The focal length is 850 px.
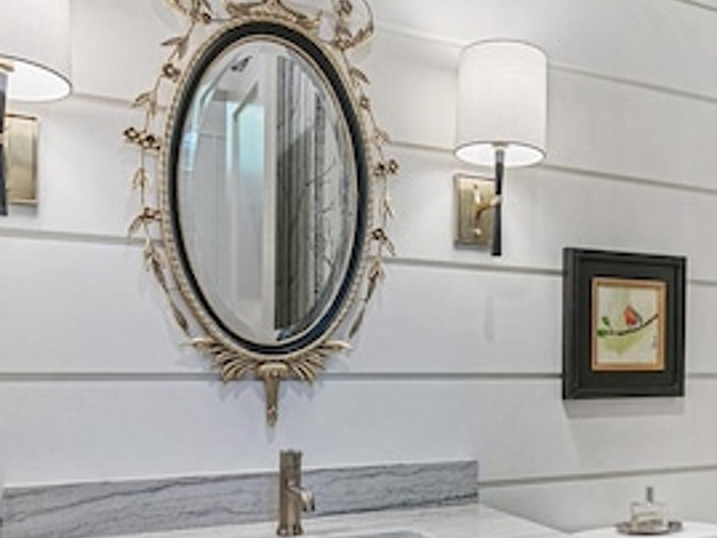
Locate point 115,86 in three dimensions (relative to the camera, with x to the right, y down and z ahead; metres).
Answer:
(-0.42, -0.31, 1.63)

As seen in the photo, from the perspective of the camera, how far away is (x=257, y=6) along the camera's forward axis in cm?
172

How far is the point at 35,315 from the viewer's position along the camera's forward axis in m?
1.53

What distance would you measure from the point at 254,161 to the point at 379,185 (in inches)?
10.0

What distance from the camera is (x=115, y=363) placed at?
5.12ft

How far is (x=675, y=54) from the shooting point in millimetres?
2154

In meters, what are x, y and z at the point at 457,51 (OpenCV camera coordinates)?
(0.22, -0.46, 1.90)

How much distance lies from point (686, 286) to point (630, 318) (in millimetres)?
214

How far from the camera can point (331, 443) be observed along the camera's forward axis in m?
1.68

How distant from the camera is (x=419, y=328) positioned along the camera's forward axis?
5.88 ft

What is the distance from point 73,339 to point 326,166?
0.58m

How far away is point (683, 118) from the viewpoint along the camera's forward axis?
214 centimetres

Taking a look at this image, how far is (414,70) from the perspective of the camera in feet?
6.07

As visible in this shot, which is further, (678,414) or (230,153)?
(678,414)

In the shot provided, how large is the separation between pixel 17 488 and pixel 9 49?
695 mm

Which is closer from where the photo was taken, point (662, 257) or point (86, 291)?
point (86, 291)

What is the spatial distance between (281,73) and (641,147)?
0.91 metres

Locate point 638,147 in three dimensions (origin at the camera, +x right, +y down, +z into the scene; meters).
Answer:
(0.70, -0.30, 2.08)

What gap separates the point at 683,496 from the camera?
6.65ft

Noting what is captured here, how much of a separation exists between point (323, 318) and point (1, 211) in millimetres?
578

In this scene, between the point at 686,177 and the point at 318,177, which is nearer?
the point at 318,177
